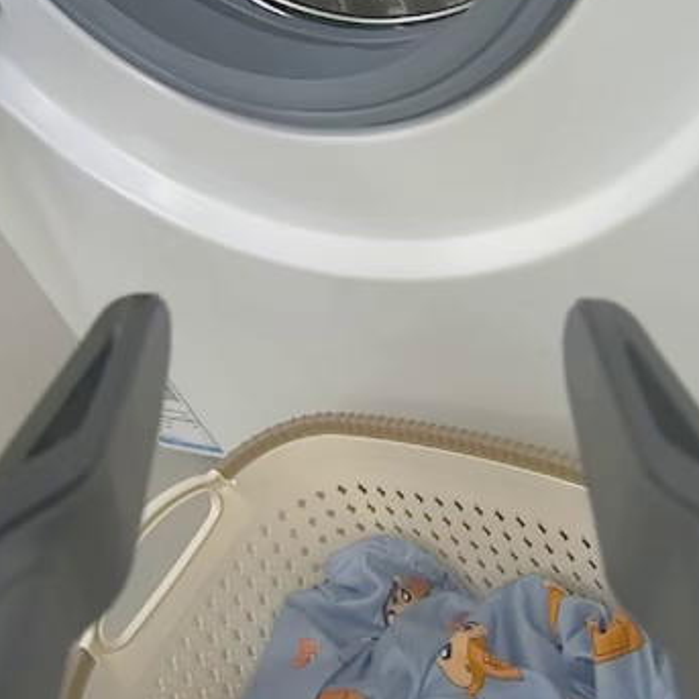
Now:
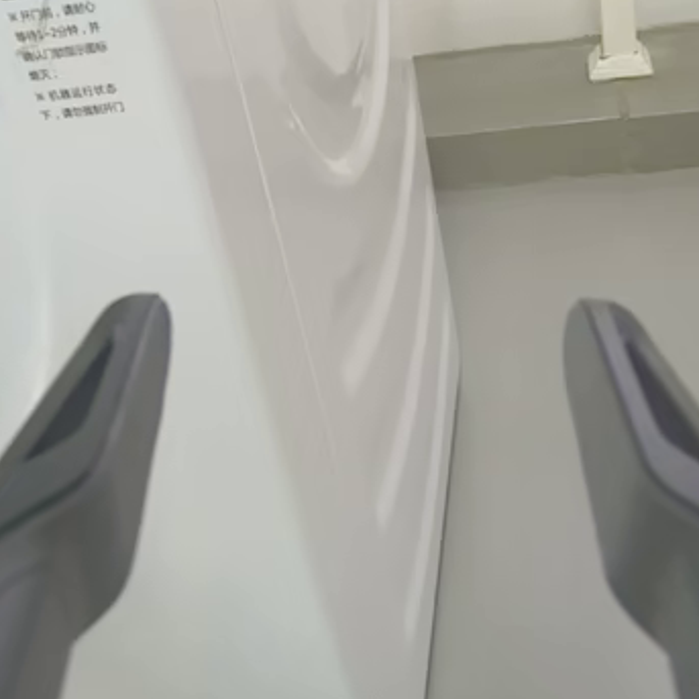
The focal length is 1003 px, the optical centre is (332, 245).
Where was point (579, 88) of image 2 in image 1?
out of view
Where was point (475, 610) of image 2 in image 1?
out of view
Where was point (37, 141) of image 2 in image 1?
out of view
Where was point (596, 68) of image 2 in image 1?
out of view
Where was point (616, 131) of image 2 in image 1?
out of view
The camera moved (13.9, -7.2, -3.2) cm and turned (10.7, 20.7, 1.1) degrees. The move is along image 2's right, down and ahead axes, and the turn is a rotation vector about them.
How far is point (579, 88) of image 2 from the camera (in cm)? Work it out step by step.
In image 1: out of view, so can't triangulate
Depth by eye: about 121.5 cm
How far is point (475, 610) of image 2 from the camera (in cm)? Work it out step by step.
In image 1: out of view, so can't triangulate
Depth by eye: about 68.7 cm
